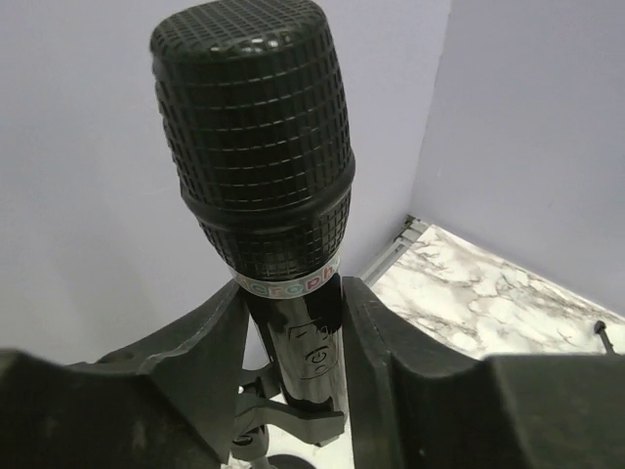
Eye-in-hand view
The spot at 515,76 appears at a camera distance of 49.5 cm.
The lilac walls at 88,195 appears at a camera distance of 24.1 cm.
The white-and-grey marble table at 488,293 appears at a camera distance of 59.8 cm.
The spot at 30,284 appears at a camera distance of 23.9 cm.
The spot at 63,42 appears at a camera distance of 19.5 cm.
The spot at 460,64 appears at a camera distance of 53.1 cm.
